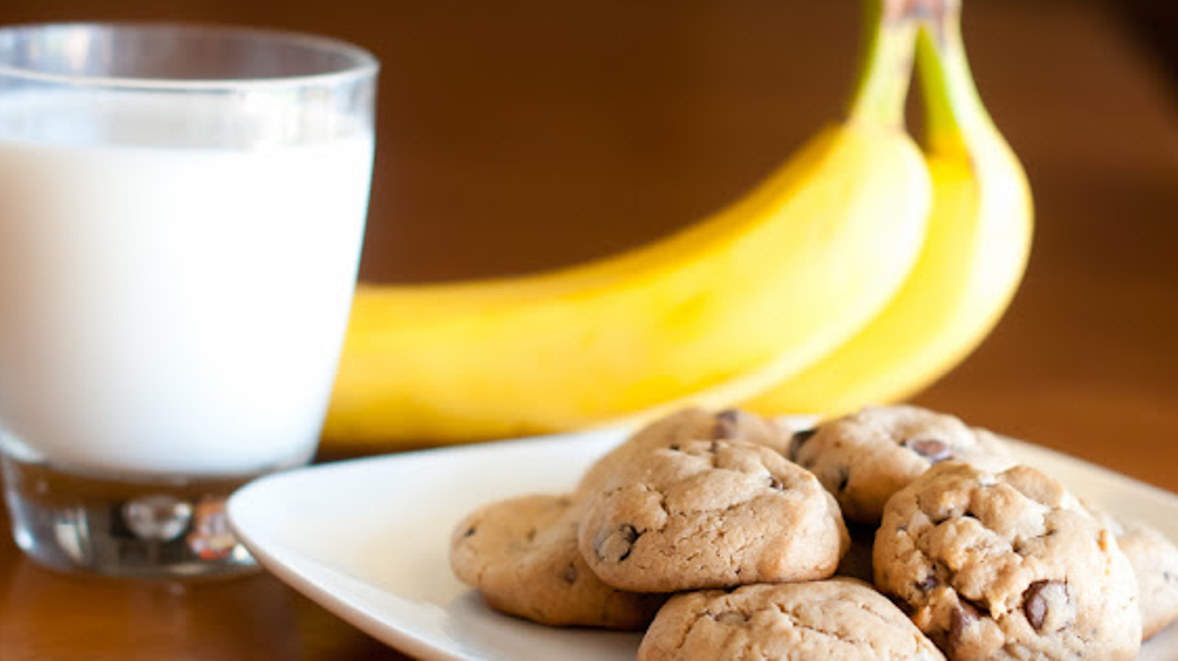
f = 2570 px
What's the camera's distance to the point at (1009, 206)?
It's about 65.1 centimetres away.

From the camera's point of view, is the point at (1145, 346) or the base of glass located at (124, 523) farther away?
The more distant is the point at (1145, 346).

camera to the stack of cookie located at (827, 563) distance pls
Roughly 47.9 centimetres.

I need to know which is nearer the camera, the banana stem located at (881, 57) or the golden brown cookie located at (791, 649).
That would be the golden brown cookie.

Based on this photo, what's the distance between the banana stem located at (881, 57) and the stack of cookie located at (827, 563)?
~20.5 centimetres

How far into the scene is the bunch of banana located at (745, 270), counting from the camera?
It's 64.1 centimetres away.

